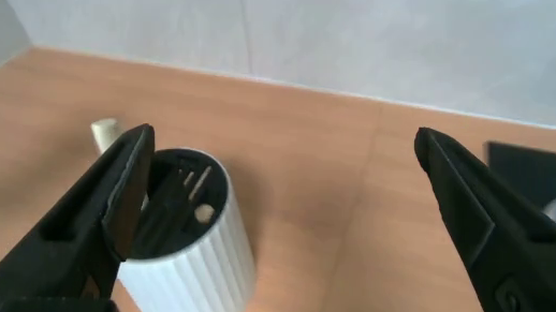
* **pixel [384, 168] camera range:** 64.4 centimetres
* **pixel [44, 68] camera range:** 96.5 centimetres
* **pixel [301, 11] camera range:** 67.1 centimetres
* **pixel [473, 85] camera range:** 65.2 centimetres
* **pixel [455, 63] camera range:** 63.6 centimetres
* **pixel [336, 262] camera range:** 52.6 centimetres
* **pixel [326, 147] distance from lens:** 68.7 centimetres
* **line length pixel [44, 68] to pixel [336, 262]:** 96.4 centimetres
